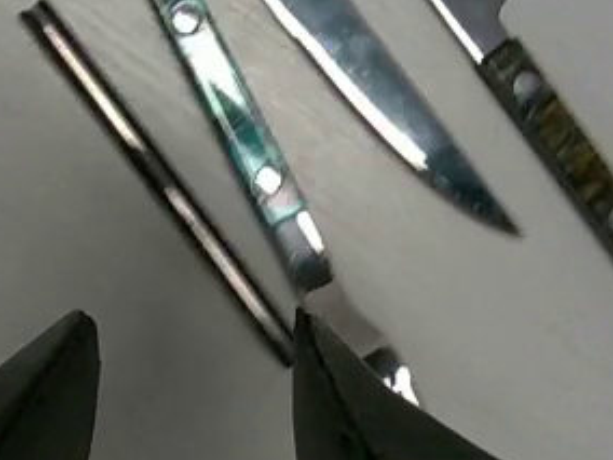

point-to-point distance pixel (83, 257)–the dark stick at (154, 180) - 3 cm.
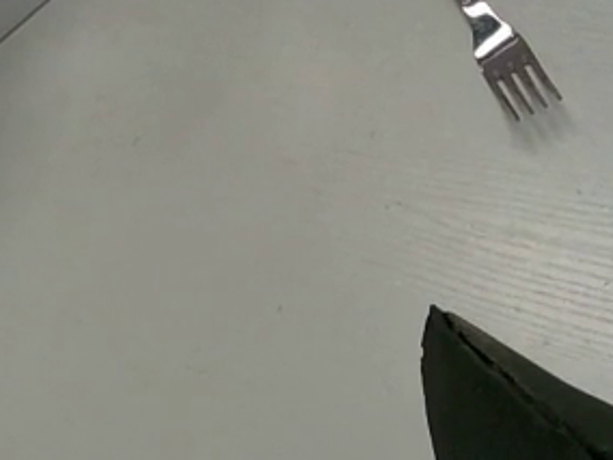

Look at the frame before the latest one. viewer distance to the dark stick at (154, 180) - 22 cm.
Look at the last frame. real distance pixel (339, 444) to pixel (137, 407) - 11 cm.
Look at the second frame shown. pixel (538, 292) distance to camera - 37 cm.
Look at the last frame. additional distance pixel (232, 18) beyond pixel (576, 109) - 10 cm.
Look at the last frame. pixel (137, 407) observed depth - 43 cm.
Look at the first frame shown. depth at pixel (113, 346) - 23 cm.
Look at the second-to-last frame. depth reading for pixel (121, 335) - 23 cm.
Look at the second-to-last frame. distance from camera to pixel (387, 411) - 10 cm.
